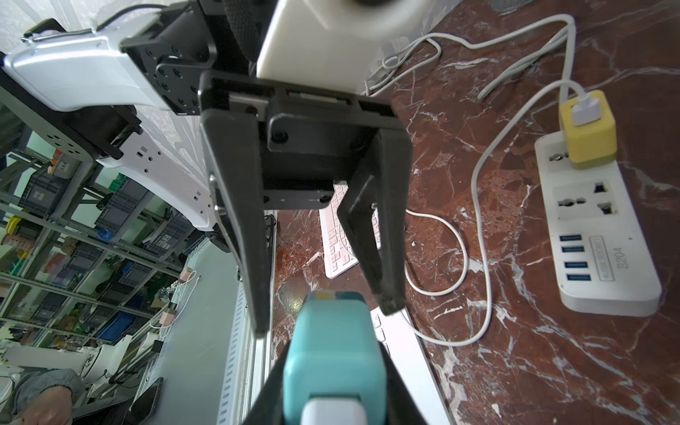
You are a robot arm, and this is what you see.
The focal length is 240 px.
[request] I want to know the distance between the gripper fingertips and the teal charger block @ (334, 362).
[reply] The distance from the fingertips to the teal charger block @ (334, 362) is 3.9 cm.
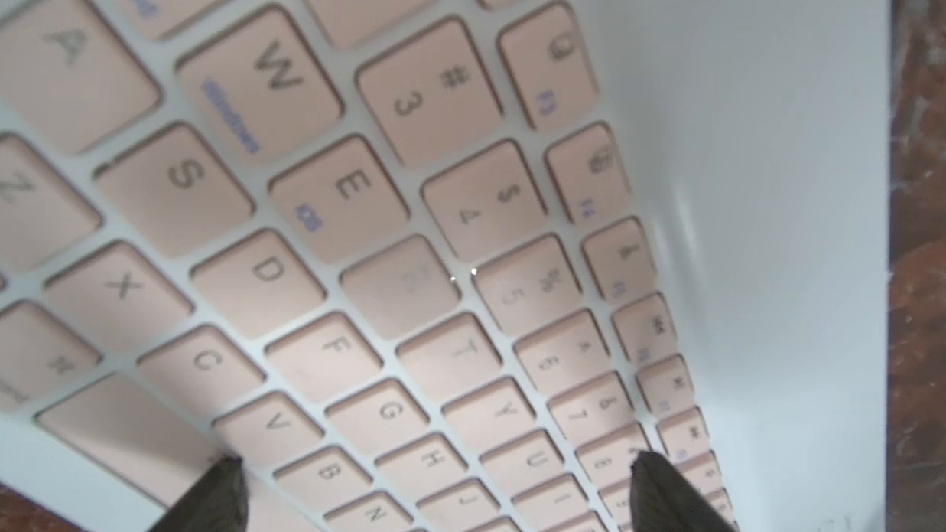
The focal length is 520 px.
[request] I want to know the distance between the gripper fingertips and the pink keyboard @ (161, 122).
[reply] The distance from the fingertips to the pink keyboard @ (161, 122) is 7.5 cm.
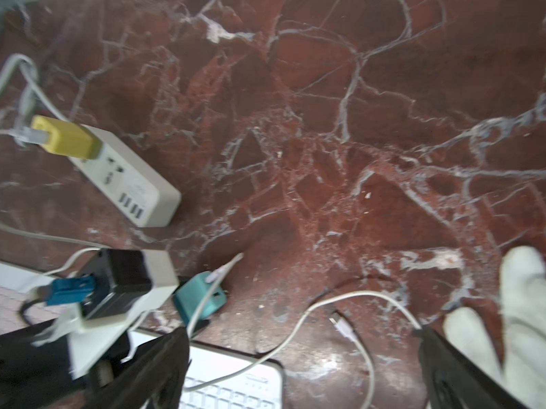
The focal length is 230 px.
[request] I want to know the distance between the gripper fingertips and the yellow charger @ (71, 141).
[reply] The distance from the fingertips to the yellow charger @ (71, 141) is 32.1 cm.
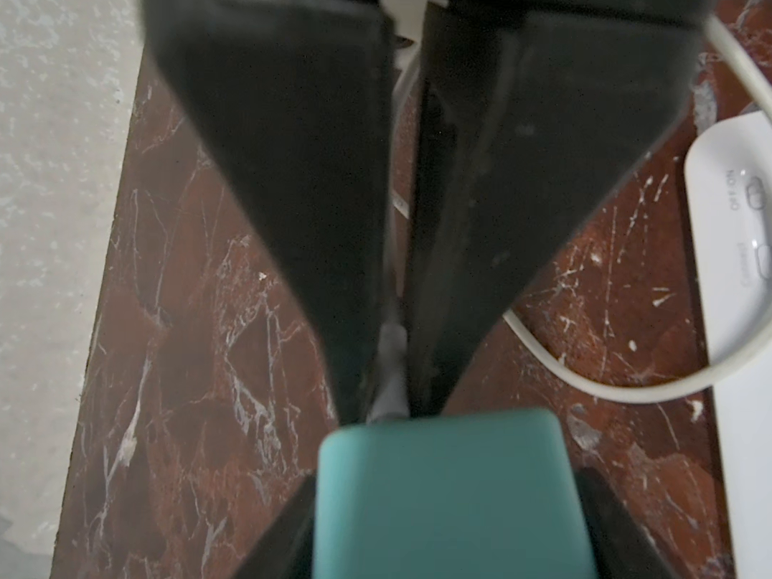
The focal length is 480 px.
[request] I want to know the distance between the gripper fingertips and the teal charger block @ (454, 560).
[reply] The distance from the fingertips to the teal charger block @ (454, 560) is 3.1 cm.
